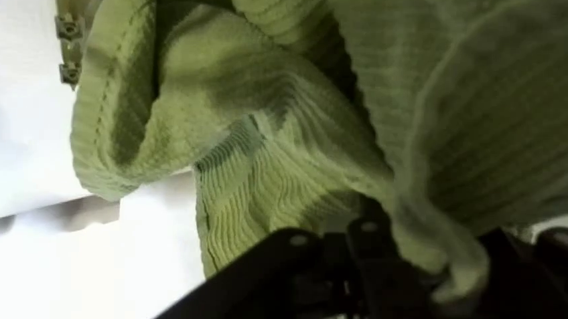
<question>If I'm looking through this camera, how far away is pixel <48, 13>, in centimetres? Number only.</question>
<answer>34.6</answer>
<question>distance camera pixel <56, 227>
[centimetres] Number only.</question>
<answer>56.4</answer>
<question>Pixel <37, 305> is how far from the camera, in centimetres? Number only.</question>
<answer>53.0</answer>
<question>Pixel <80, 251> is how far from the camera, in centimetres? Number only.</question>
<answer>54.8</answer>
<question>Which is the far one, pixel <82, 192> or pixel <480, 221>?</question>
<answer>pixel <82, 192></answer>
